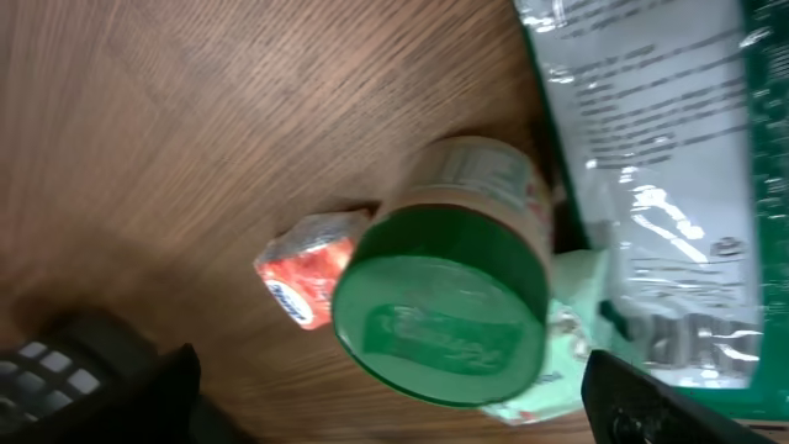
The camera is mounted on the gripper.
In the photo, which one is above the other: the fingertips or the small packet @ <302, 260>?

the small packet @ <302, 260>

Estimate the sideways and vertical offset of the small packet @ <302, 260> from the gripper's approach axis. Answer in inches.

1.8 inches left, 1.3 inches down

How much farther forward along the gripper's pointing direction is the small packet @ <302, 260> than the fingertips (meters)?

0.105 meters

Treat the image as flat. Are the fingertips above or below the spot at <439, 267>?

below

